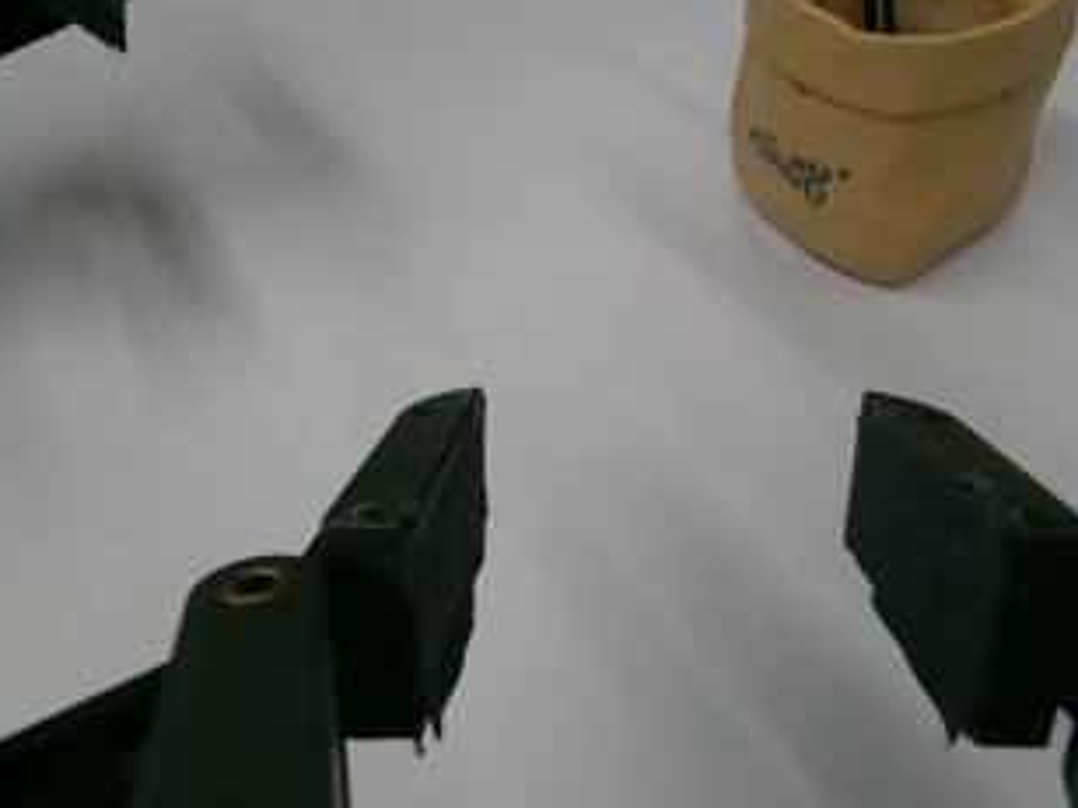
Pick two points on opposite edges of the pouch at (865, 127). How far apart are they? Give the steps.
Real size ≈ 7.7 cm
Opposite edges: (733, 127), (1034, 127)
Apparent size = 1034 - 733 = 301 px
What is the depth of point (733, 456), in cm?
19.3
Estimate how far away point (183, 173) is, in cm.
33.2
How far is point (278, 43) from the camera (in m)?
0.38
